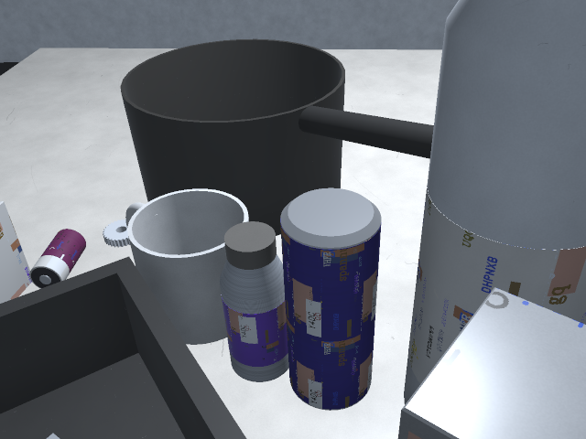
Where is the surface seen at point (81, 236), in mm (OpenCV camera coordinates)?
(-178, 14, 489)

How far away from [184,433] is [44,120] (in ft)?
1.732

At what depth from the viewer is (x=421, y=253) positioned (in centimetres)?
29.5

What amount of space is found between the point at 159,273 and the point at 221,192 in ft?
0.269

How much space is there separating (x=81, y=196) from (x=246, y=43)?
0.229 m

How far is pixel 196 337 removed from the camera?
40.6 cm

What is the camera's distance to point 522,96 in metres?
0.207

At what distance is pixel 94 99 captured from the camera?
0.783 meters

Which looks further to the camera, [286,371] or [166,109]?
[166,109]

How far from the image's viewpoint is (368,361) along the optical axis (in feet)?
1.141

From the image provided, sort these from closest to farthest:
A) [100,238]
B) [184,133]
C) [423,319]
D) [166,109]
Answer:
1. [423,319]
2. [184,133]
3. [100,238]
4. [166,109]

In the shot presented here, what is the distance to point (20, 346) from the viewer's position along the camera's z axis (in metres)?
0.348

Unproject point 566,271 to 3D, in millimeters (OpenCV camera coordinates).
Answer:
(115, 22, 244)

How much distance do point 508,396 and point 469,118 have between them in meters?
0.107

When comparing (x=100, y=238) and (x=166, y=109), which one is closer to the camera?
(x=100, y=238)

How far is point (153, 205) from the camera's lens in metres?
0.421

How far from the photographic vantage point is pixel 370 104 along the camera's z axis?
2.414ft

